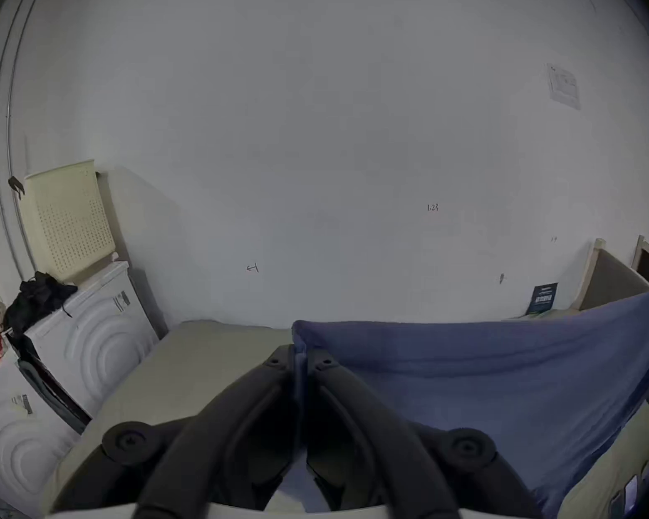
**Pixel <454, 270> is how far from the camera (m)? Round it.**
around 0.78 meters

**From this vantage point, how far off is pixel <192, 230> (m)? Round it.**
around 0.82 meters

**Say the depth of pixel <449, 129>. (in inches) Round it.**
around 23 inches

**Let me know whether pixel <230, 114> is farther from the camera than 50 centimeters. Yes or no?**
yes

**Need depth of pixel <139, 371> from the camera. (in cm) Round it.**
around 66 centimeters

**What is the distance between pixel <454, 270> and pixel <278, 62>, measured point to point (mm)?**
around 917 millimeters

